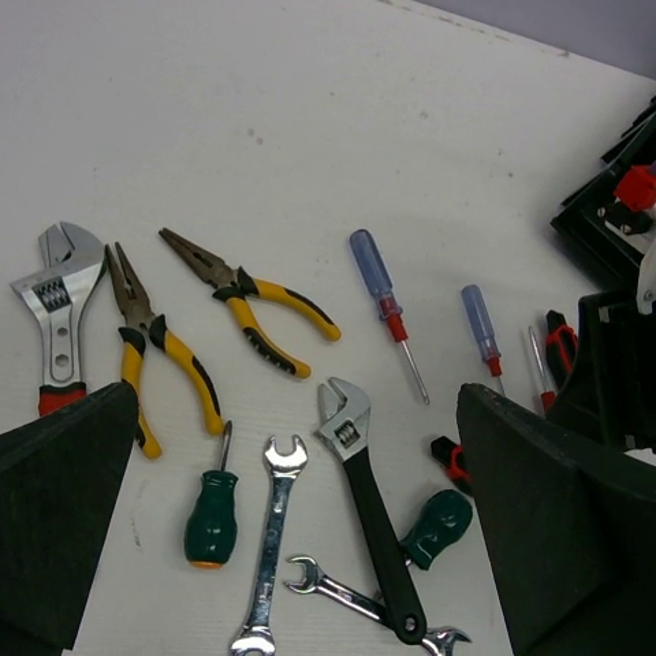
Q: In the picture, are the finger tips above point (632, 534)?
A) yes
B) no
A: A) yes
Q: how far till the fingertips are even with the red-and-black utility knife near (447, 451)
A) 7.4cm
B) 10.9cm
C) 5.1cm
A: B) 10.9cm
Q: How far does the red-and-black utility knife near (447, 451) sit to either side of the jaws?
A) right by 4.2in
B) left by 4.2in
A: A) right by 4.2in
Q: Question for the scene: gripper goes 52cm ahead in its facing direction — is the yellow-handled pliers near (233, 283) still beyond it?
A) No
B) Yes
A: A) No
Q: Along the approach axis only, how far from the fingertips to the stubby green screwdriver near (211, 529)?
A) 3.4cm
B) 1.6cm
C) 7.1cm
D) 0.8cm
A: A) 3.4cm
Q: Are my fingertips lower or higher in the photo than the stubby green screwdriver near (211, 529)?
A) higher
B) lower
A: A) higher
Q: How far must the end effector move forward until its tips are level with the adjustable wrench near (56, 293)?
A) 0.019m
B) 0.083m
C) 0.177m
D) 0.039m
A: C) 0.177m
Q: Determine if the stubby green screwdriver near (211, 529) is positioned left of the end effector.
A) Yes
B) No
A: A) Yes
